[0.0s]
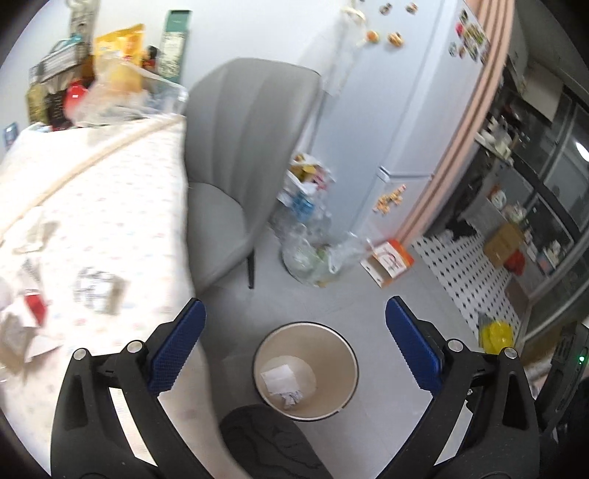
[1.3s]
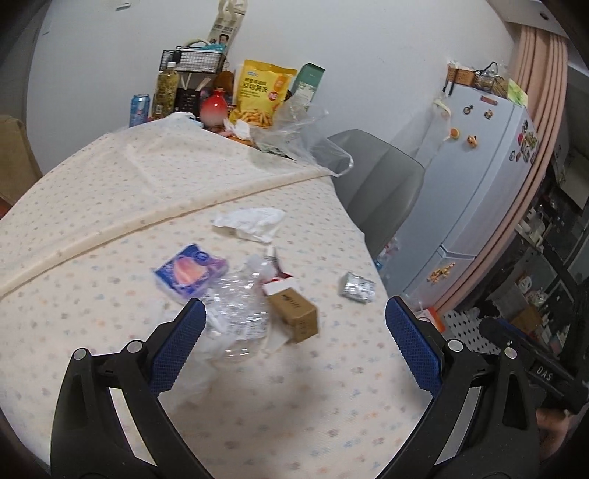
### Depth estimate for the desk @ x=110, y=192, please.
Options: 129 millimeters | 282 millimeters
282 millimeters

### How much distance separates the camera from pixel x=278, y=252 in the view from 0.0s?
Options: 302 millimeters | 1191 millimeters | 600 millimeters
1191 millimeters

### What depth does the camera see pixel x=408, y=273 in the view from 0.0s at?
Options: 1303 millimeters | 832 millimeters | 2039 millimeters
1303 millimeters

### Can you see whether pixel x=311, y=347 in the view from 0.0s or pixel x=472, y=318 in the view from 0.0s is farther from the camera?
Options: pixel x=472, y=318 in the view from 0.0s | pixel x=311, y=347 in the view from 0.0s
pixel x=472, y=318 in the view from 0.0s

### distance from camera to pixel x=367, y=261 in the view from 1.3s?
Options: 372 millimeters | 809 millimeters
372 millimeters

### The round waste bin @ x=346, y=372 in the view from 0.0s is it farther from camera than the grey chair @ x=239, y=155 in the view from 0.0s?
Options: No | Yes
No

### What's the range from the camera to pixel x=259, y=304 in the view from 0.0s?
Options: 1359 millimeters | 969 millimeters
969 millimeters

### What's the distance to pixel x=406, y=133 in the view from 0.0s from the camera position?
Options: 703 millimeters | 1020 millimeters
703 millimeters

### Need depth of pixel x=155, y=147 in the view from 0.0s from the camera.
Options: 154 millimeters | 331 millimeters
331 millimeters

